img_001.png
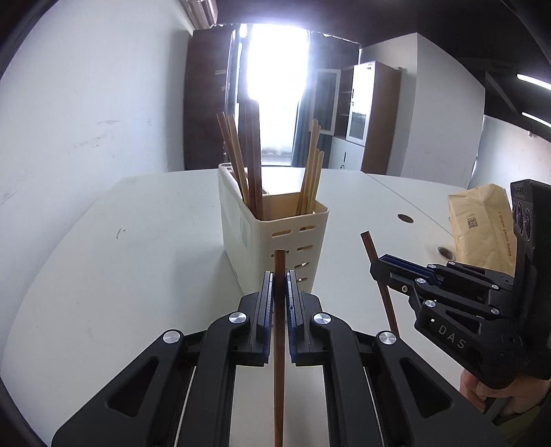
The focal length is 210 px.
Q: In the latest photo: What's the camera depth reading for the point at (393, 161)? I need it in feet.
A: 7.1
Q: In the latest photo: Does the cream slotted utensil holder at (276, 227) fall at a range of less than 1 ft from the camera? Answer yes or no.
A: yes
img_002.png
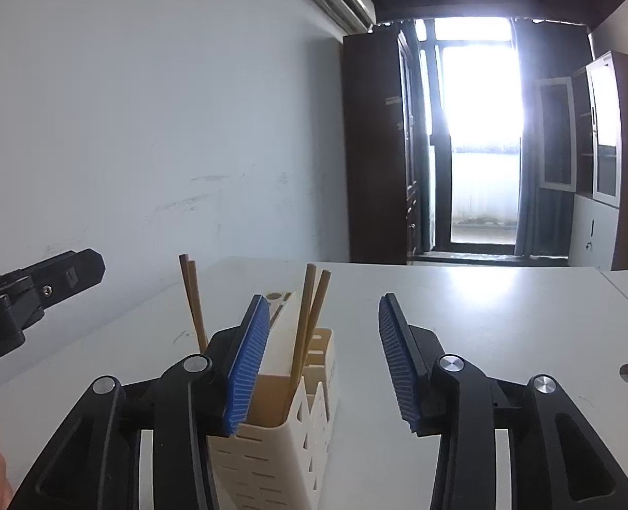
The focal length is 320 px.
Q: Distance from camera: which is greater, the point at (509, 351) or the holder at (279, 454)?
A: point at (509, 351)
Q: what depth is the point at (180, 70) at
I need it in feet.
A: 2.7
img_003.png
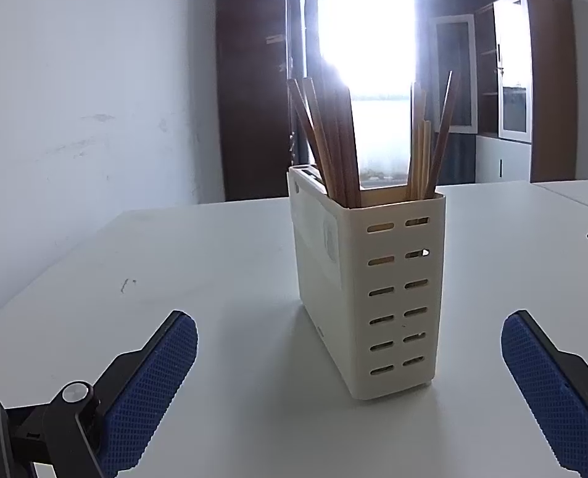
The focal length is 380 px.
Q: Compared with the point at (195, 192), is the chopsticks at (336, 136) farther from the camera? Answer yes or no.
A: no
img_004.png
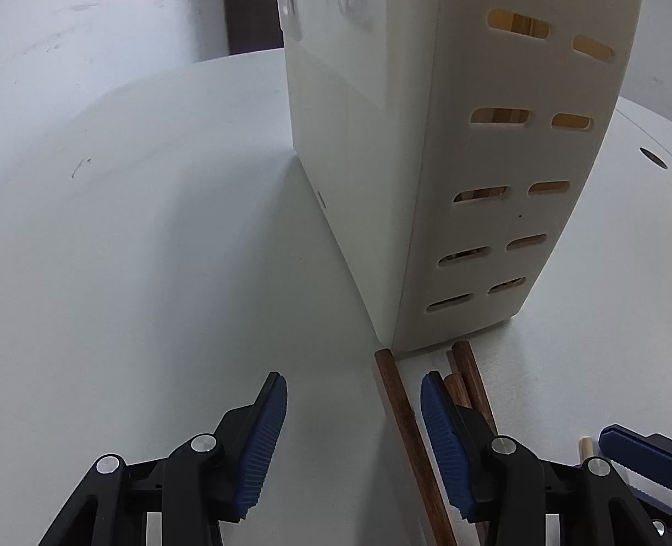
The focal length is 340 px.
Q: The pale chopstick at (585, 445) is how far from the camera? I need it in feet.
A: 0.3
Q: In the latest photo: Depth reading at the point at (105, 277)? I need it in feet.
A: 0.6
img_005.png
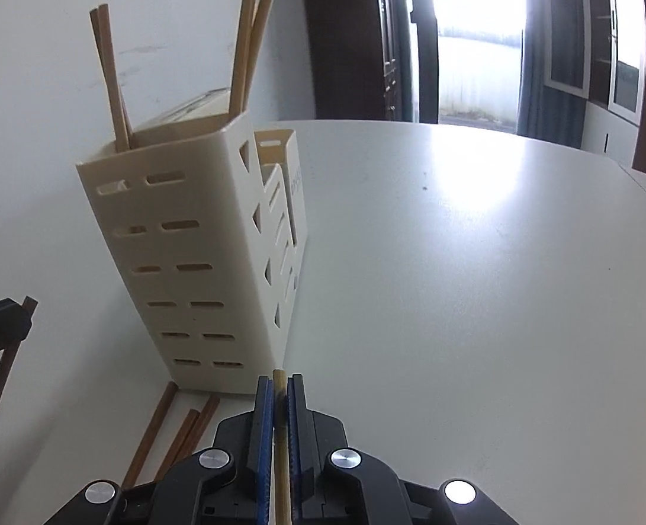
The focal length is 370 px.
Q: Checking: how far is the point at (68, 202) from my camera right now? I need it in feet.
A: 1.9
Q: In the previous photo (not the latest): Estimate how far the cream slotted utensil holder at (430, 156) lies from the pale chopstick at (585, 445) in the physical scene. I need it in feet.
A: 0.5
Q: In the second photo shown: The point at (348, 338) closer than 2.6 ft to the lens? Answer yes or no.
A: yes
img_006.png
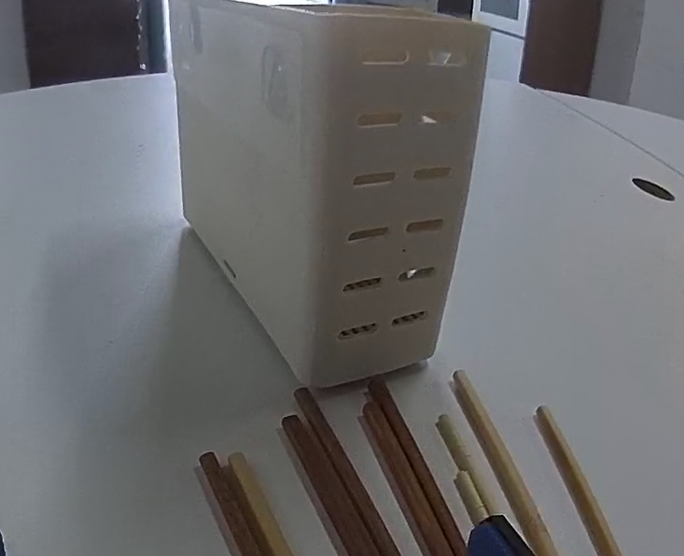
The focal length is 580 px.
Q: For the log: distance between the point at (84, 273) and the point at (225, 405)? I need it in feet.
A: 0.5
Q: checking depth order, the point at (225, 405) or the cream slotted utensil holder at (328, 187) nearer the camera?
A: cream slotted utensil holder at (328, 187)
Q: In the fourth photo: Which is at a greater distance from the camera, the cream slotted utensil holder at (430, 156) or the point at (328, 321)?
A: point at (328, 321)
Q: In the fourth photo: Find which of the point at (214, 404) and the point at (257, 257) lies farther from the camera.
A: point at (257, 257)
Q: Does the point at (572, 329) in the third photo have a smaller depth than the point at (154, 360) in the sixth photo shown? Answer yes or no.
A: no
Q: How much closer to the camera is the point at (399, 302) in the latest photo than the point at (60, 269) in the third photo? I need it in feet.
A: 1.2
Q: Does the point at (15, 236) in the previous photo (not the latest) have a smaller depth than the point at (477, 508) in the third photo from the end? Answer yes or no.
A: no
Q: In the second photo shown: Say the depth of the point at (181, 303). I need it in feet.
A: 2.4
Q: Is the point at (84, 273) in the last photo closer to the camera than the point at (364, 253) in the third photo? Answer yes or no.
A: no
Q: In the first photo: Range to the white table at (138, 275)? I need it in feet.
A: 1.0
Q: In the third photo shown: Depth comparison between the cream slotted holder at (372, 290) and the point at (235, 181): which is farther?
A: point at (235, 181)
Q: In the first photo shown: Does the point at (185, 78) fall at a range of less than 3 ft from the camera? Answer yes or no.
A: no
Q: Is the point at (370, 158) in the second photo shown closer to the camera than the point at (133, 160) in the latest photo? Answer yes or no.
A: no
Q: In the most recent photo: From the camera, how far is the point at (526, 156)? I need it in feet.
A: 2.0
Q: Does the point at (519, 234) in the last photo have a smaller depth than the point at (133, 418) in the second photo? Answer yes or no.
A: no
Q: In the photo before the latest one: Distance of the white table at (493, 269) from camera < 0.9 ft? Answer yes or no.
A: no
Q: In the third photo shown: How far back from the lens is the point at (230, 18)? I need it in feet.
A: 6.6
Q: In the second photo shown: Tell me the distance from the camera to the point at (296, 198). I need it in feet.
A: 5.2
